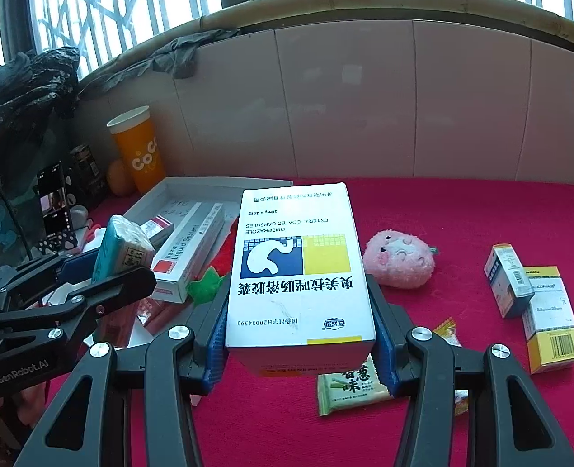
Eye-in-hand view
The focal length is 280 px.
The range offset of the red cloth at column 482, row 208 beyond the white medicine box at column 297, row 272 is 22cm.
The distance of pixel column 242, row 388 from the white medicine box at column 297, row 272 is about 17cm.
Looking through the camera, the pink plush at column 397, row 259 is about 24cm away.
